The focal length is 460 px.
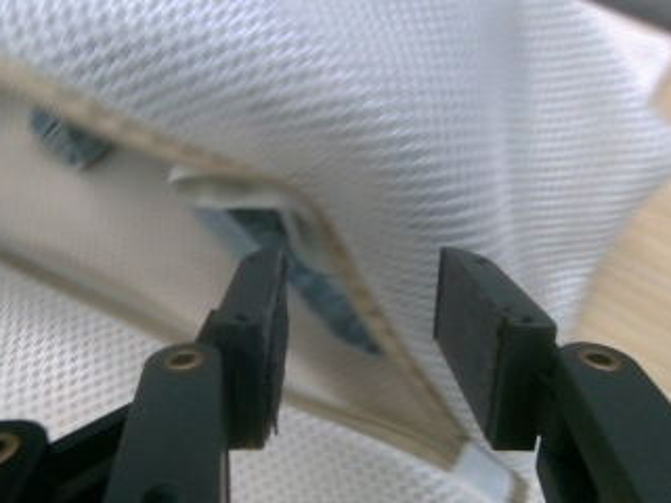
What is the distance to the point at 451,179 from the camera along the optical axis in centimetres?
10.7

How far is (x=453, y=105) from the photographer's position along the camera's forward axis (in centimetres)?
11.0

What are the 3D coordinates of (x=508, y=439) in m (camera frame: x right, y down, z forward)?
(0.028, 0.031, 0.076)

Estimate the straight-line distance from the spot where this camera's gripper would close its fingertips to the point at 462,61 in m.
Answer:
0.062

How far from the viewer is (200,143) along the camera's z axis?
0.311ft

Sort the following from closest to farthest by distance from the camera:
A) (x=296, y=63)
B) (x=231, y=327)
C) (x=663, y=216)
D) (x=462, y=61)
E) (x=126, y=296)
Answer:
(x=231, y=327) → (x=296, y=63) → (x=462, y=61) → (x=126, y=296) → (x=663, y=216)

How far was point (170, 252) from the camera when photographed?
0.685 ft

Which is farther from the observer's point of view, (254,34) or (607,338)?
(607,338)

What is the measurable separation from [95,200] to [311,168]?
162 millimetres

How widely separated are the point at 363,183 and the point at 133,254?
0.485 ft

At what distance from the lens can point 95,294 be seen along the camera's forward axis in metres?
0.195

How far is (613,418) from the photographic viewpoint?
0.189 ft

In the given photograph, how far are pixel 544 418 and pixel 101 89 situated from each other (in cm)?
10.0

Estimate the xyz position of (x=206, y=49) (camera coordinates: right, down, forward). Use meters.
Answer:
(-0.025, -0.040, 0.089)

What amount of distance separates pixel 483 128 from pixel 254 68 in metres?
0.063

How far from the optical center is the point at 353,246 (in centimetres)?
11.1

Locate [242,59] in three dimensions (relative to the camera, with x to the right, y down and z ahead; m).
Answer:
(-0.019, -0.038, 0.089)

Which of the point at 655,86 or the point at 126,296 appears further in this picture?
the point at 655,86

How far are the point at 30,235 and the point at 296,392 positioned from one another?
14.2 centimetres

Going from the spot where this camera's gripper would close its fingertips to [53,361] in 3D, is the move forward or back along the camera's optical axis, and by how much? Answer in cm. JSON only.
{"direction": "forward", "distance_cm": 6.6}

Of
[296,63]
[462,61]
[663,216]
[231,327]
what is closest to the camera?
[231,327]

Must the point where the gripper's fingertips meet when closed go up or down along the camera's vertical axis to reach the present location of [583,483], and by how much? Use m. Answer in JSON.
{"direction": "down", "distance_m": 0.026}

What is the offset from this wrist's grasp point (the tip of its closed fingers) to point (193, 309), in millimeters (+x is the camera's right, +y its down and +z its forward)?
(-68, 19, 87)

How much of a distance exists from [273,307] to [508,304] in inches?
1.57

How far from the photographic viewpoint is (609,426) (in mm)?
56

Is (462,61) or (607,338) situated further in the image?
(607,338)

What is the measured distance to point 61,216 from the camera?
210mm
